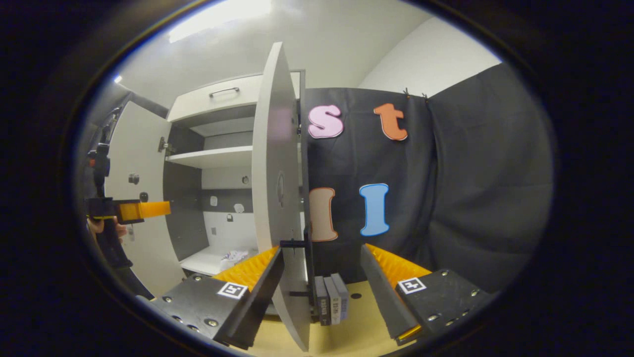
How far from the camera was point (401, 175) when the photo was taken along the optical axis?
751mm

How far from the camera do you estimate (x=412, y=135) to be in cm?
76.7

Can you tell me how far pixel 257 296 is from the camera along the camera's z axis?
0.066m

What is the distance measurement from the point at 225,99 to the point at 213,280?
1.809ft

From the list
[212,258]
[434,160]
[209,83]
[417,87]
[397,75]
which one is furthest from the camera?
[397,75]

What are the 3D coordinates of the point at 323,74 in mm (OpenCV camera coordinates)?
(80, -1839, 1858)

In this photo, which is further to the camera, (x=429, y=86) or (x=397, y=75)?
(x=397, y=75)

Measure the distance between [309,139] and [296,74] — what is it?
1.353 ft

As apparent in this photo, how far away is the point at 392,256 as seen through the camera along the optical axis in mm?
109

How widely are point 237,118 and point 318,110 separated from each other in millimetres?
493

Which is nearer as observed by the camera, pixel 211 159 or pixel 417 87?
pixel 211 159

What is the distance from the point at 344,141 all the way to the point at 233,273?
0.801 meters

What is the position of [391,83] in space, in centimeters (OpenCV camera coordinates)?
(84.1, -128.8, 134.4)

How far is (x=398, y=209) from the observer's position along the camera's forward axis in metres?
0.732

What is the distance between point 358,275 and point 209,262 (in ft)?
2.465

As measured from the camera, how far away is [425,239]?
71.2 cm

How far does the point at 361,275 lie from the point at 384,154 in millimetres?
760

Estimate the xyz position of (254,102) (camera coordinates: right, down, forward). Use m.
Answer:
(-0.190, -0.274, 0.396)

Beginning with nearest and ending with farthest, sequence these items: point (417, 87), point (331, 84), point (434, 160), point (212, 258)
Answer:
1. point (212, 258)
2. point (434, 160)
3. point (417, 87)
4. point (331, 84)

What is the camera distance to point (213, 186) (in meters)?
0.656

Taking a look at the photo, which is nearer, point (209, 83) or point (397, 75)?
point (209, 83)

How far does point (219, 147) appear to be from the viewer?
653mm

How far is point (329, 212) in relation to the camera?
29.92 inches
